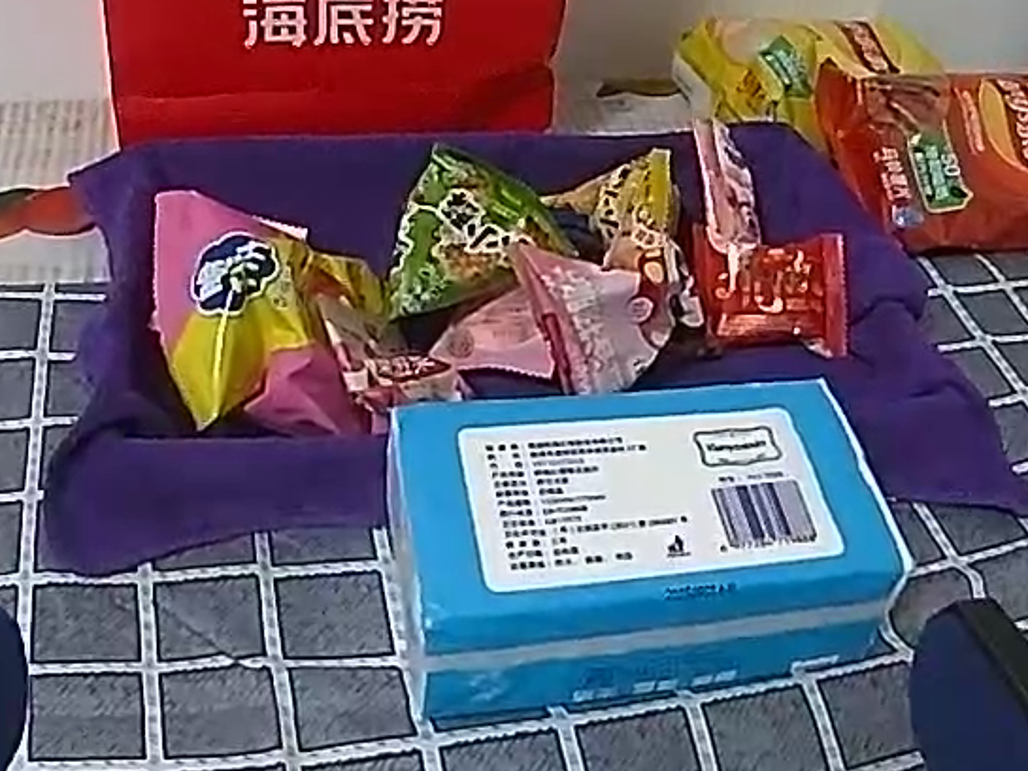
Real-world size, the light blue box @ (640,540) vs the green packet: the larger one is the light blue box.
To reach the green packet, the light blue box @ (640,540) would have to move horizontally in the image, toward the left.
Considering only the image's vertical axis, the way the light blue box @ (640,540) lies from the green packet is down.
Carrying the purple cloth @ (136,489) to the light blue box @ (640,540) means a horizontal move to the right in the frame.
Vertical direction in the photo, the purple cloth @ (136,489) to the green packet: up.
